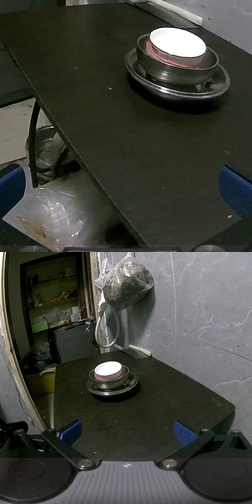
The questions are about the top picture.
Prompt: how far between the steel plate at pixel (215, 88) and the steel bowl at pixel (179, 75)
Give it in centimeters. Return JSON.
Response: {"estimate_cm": 7}

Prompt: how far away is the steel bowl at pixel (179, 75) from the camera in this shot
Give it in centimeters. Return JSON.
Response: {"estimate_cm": 41}

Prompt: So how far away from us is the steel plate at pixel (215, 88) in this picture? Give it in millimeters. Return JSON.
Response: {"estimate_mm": 437}

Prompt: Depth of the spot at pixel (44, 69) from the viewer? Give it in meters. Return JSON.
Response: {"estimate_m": 0.47}

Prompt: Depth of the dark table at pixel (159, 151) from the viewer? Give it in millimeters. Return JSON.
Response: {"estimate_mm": 354}

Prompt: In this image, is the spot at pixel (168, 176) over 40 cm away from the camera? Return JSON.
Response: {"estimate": false}

